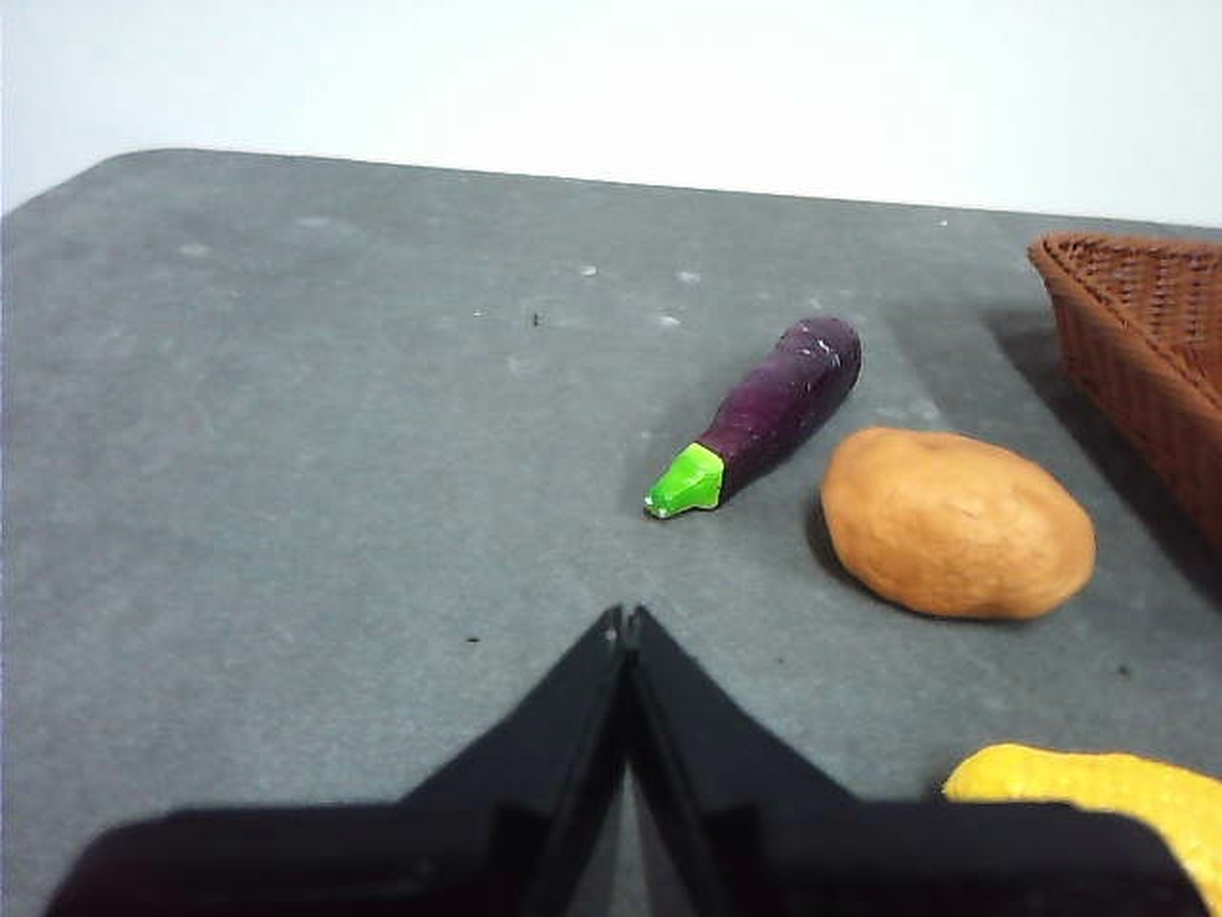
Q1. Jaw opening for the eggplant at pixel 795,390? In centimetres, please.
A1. about 3.7 cm

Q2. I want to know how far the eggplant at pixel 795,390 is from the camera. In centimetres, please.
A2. about 37.1 cm

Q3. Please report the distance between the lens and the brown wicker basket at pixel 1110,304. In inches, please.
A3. about 15.9 in

